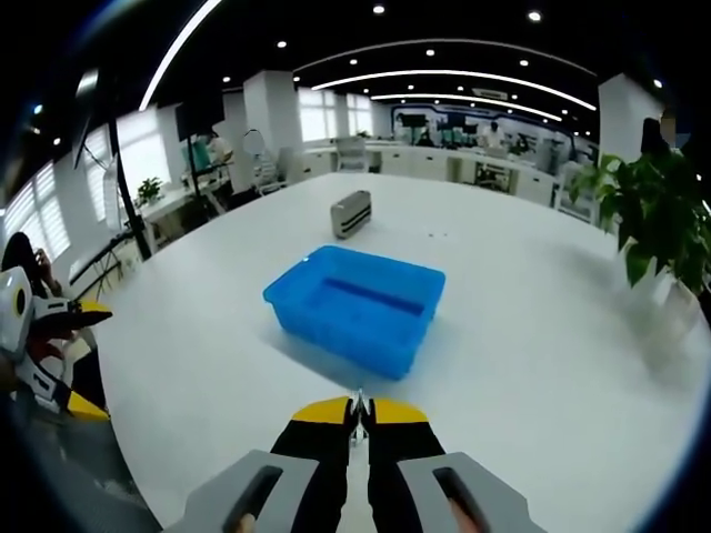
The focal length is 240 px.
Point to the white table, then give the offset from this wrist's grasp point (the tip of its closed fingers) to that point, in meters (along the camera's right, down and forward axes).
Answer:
(533, 333), offset (0.213, -0.001, 0.101)

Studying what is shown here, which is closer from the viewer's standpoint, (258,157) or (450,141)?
(258,157)

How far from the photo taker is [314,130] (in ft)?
15.631

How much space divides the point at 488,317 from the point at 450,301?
0.054 meters

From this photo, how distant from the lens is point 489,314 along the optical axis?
0.262 m

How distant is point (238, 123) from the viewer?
11.381ft

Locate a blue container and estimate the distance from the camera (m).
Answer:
(359, 301), 0.296 m

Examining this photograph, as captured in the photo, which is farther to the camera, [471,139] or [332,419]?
[471,139]

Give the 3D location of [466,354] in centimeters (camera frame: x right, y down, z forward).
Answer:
(11.3, 7.4, 22.0)

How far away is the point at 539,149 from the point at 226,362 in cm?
347.1

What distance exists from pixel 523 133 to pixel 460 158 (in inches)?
138.61

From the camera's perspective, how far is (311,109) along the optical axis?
14.532 feet

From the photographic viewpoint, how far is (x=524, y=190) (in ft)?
5.947

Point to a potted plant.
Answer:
[651,217]

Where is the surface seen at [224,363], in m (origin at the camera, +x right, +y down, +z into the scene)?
(-0.150, 0.090, 0.224)

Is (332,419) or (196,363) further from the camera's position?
(196,363)

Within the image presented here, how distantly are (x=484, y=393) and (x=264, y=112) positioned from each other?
14.611ft

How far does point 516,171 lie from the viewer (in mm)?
1863

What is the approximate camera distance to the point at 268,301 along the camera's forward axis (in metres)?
0.233

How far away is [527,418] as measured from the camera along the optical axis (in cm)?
14.9
